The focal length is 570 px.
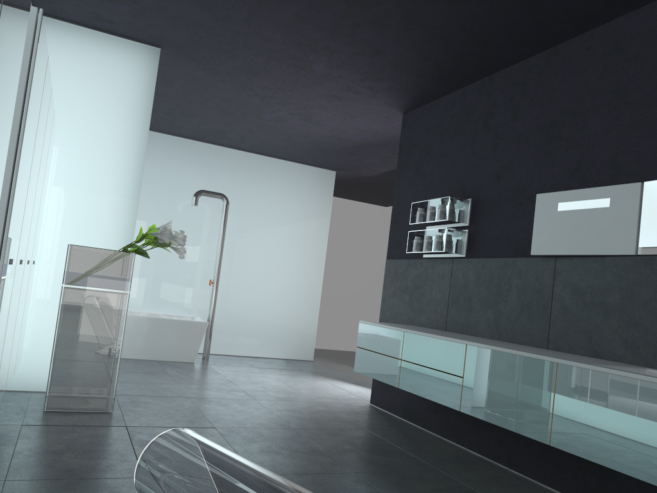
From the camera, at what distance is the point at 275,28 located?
17.9ft

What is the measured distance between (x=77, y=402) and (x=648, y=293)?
15.6 feet

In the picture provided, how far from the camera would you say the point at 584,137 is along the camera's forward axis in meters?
4.69

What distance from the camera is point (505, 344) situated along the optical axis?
15.6 ft

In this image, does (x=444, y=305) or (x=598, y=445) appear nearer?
(x=598, y=445)

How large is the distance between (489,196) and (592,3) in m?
1.91

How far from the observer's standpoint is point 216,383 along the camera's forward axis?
741cm

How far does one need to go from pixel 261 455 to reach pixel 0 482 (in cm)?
183

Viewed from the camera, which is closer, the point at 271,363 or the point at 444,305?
the point at 444,305

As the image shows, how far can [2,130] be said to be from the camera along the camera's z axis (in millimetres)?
2116

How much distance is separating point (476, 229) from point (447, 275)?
2.00ft

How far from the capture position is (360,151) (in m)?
9.64

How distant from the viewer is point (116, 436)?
4528 millimetres

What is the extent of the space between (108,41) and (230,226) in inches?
188

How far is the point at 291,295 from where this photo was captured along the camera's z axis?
10.9m

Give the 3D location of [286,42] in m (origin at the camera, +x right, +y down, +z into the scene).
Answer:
(-0.42, -2.18, 5.72)

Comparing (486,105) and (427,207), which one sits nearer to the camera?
(486,105)

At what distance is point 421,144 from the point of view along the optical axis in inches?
275

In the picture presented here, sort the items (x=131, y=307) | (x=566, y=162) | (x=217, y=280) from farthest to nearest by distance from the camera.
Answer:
(x=217, y=280)
(x=131, y=307)
(x=566, y=162)

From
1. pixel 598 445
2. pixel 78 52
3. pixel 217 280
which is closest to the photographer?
pixel 598 445

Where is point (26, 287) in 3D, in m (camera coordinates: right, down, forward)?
(-2.42, 0.23, 4.56)

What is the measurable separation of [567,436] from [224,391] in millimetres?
4377

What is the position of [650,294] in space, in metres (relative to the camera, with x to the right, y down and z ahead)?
(2.24, 0.25, 3.95)
